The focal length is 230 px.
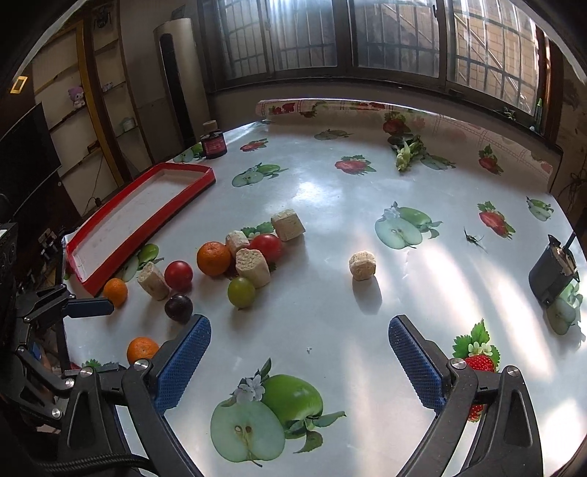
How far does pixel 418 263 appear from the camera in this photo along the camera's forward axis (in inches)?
8.60

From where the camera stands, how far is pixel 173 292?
0.221 metres

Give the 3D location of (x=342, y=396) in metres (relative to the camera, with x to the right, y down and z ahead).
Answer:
(0.032, 0.107, 0.142)

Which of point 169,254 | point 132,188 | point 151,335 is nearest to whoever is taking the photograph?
point 151,335

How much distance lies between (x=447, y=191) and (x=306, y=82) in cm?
140.0

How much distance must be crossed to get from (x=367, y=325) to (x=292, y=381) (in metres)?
0.078

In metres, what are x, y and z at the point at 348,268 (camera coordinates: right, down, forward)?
(0.049, 0.016, 0.224)

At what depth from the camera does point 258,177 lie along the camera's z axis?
1.250 feet

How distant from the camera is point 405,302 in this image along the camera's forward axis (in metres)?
0.190

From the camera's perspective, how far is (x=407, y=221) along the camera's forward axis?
0.266 metres

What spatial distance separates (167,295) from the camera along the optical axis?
0.218m

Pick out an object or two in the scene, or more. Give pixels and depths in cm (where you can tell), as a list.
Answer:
- dark jar [214, 144]: 46.6 cm
- lone beige cylinder [362, 266]: 20.3 cm
- dark box [550, 279]

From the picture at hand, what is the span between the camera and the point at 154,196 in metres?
0.383

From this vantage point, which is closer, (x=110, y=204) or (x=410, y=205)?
(x=410, y=205)

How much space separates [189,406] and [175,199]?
0.963 feet

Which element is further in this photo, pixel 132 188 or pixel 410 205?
pixel 132 188

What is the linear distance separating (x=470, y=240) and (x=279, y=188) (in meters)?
0.289

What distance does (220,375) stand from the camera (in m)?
0.159
